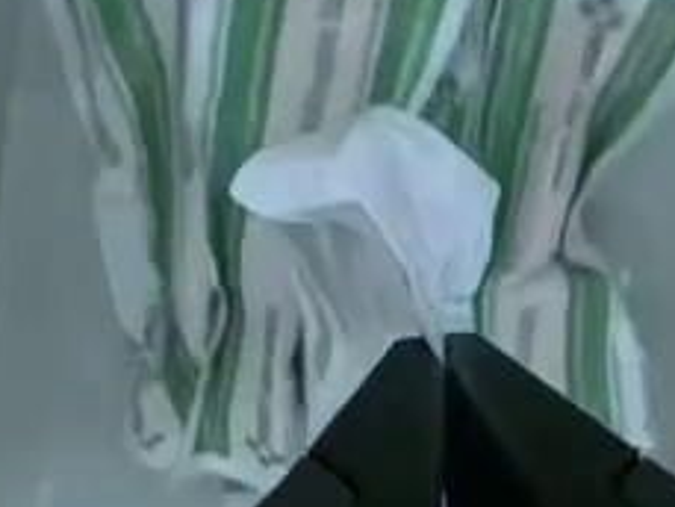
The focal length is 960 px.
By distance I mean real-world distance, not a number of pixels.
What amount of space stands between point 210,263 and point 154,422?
29 mm

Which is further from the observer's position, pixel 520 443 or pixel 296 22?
pixel 296 22

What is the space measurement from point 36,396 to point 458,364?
9.7cm

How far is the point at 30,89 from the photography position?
0.142 meters

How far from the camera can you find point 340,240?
5.01 inches

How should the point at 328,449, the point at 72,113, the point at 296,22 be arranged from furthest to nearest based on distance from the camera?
the point at 72,113, the point at 296,22, the point at 328,449

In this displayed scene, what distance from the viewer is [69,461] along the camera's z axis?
0.568 feet

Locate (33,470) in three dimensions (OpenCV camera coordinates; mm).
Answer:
(-55, 39, 174)

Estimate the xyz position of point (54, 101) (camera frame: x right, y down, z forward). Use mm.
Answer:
(-43, -23, 143)

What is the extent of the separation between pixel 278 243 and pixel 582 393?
0.051 metres

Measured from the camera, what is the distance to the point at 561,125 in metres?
0.132

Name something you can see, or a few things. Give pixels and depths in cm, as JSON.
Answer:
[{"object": "white green-striped wrapped strip", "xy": [254, 28], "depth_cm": 12.1}]

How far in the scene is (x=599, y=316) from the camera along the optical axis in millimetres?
143

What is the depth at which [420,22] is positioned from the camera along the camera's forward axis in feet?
0.395

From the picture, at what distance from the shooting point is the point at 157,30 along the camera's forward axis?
126 mm

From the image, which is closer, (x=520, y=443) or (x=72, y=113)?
(x=520, y=443)

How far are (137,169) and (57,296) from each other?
35mm

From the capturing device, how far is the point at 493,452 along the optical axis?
0.261 ft
